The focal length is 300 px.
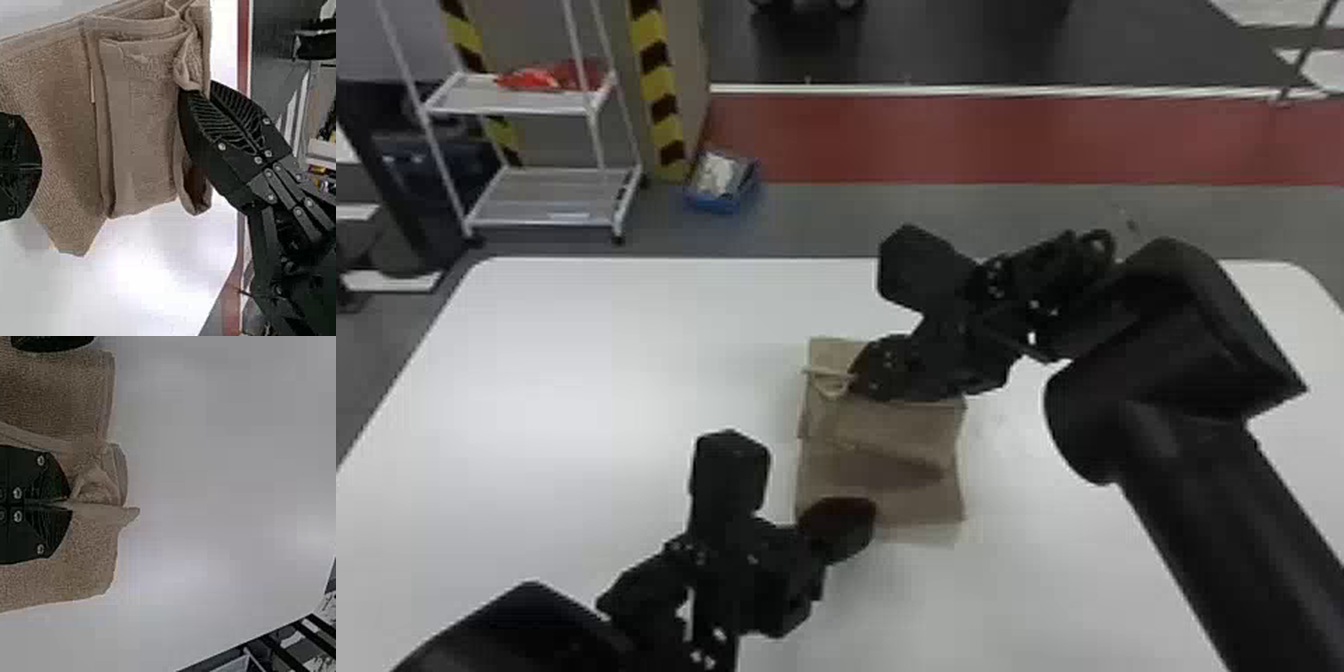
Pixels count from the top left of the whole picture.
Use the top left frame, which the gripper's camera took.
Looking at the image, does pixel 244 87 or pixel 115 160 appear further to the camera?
pixel 244 87

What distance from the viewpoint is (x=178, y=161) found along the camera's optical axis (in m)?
0.26

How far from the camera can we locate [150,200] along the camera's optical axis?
0.27m

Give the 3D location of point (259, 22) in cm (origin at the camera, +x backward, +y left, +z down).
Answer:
(-307.3, -90.4, -144.2)

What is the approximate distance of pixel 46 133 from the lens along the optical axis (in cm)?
20.1

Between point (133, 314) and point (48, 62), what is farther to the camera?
point (133, 314)

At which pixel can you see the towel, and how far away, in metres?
(62, 153), 0.216 metres

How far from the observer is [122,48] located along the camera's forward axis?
0.20m

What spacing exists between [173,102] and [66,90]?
80 millimetres

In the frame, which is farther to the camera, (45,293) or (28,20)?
(45,293)

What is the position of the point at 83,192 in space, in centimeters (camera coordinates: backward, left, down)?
(-24.1, 6.9, 2.0)

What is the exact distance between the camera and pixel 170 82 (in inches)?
8.91

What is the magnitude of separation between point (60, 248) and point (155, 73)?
155mm

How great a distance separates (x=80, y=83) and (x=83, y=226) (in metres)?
0.12

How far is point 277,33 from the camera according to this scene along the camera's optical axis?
3.66 meters

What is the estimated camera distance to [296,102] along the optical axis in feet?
17.73

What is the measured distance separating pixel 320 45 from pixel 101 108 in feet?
18.18

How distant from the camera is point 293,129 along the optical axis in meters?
5.64
